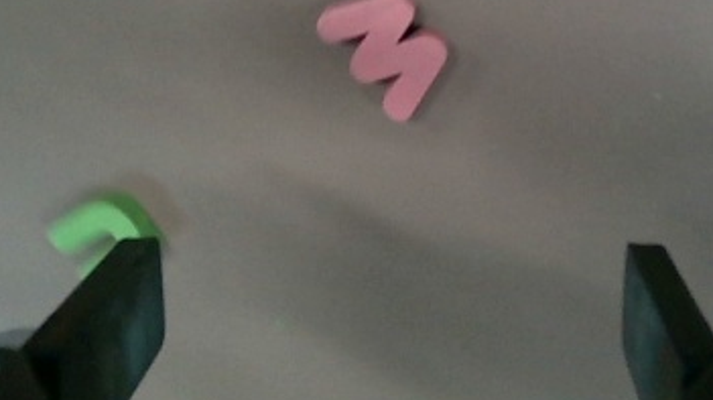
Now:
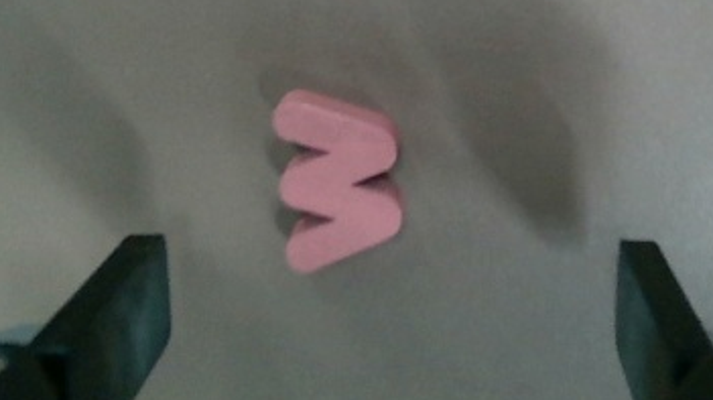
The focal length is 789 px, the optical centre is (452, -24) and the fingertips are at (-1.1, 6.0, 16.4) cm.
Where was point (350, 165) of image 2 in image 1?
[387, 31]
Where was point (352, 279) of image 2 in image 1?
[446, 106]
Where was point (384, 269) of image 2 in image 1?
[461, 86]
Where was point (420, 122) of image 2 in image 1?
out of view
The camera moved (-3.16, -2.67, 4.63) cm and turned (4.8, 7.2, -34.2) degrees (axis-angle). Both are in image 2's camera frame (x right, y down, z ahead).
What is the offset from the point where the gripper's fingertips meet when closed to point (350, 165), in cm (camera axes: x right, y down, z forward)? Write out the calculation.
Match in image 1: (387, 31)
Lens distortion: small
Without the rotation = (387, 31) rotated by (-4.8, -7.2, 34.2) degrees = (251, 19)
Parallax in y = 19 - 165 = -146 px
Pixels from centre = 19 - (-24) = 43 px
Depth = (focal length * move down - pixels from centre * move ahead) / parallax = (789 * (-2.67) - 43 * 4.63) / (-146) = (-2106.63 - 199.09) / (-146) = -2305.72 / (-146) = 15.8 cm
Right of the camera = (x - centre x) * depth / focal length = (350 - 452) * 15.8 / 789 = -2.0 cm
Down from the camera = (y - centre y) * depth / focal length = (165 - (-24)) * 15.8 / 789 = 3.8 cm
From the fingertips = (right, down, depth) - fingertips = (-2.0, 3.8, 15.8) - (-1.1, 6.0, 16.4) = (-0.9, -2.2, -0.6) cm
Would the fingertips close on that exact spot? no
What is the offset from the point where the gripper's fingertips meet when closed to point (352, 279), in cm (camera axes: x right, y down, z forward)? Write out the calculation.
Match in image 1: (446, 106)
Lens distortion: small
Without the rotation = (446, 106) rotated by (-4.8, -7.2, 34.2) degrees = (257, 117)
Parallax in y = 117 - 279 = -162 px
Pixels from centre = 117 - (-24) = 141 px
Depth = (focal length * move down - pixels from centre * move ahead) / parallax = (789 * (-2.67) - 141 * 4.63) / (-162) = (-2106.63 - 652.83) / (-162) = -2759.46 / (-162) = 17.0 cm
Right of the camera = (x - centre x) * depth / focal length = (352 - 452) * 17.0 / 789 = -2.2 cm
Down from the camera = (y - centre y) * depth / focal length = (279 - (-24)) * 17.0 / 789 = 6.5 cm
From the fingertips = (right, down, depth) - fingertips = (-2.2, 6.5, 17.0) - (-1.1, 6.0, 16.4) = (-1.1, 0.5, 0.6) cm
Would the fingertips close on that exact spot? maybe
